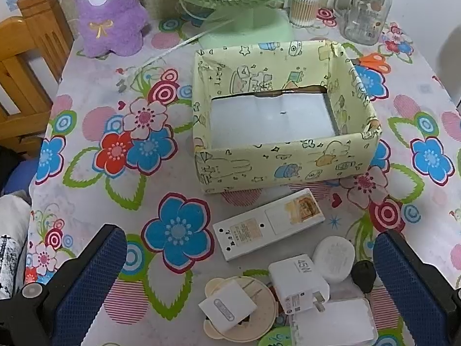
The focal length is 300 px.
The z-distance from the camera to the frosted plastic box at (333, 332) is 23.8 cm.
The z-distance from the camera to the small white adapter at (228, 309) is 25.8 cm.
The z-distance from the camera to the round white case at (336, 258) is 30.1 cm.
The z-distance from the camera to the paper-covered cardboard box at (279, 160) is 30.3 cm.
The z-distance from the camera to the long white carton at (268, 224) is 32.4 cm.
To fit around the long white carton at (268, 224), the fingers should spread 4.5 cm.
